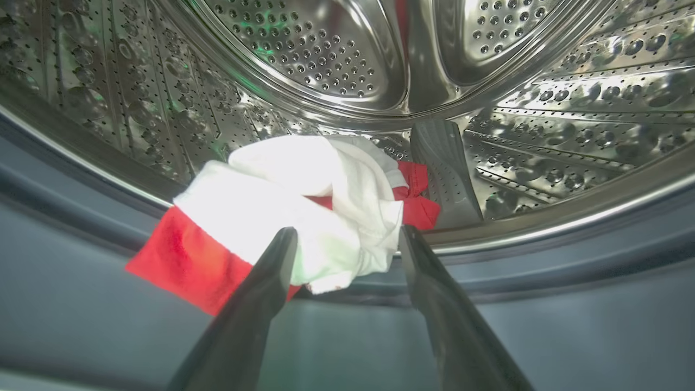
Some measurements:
**Need depth of the spot at x=354, y=100 from the camera. Roughly is fine. Answer in a sentence.**
Judging by eye, the spot at x=354, y=100 is 0.39 meters from the camera.

**Need depth of the spot at x=364, y=110 from the camera. Roughly is fine. Answer in a sentence.**
Judging by eye, the spot at x=364, y=110 is 0.39 meters from the camera.

**Need depth of the spot at x=454, y=322 from the camera. Roughly is fine. Answer in a sentence.**
Judging by eye, the spot at x=454, y=322 is 0.06 meters from the camera.

**Need depth of the spot at x=270, y=269 from the camera. Roughly is fine. Answer in a sentence.**
Judging by eye, the spot at x=270, y=269 is 0.08 meters from the camera.

